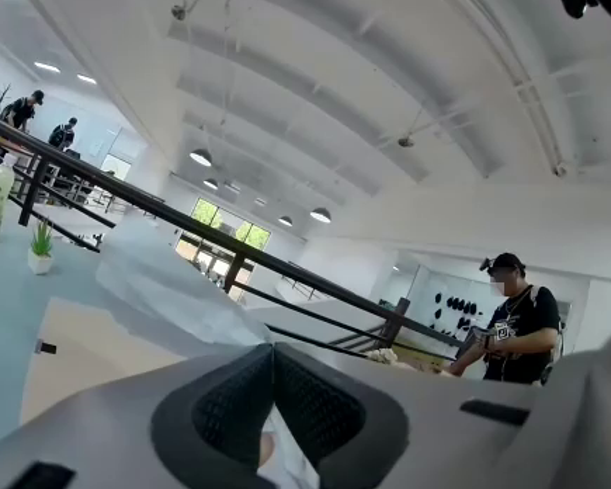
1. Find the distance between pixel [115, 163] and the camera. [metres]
approximately 3.849 metres
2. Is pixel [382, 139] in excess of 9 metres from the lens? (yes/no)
no
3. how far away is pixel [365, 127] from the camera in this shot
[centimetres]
approximately 365.0 centimetres
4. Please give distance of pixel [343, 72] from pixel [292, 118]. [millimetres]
approximately 1731 millimetres
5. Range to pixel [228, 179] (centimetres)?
approximately 661.0 centimetres
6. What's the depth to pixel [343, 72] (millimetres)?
approximately 2633 millimetres
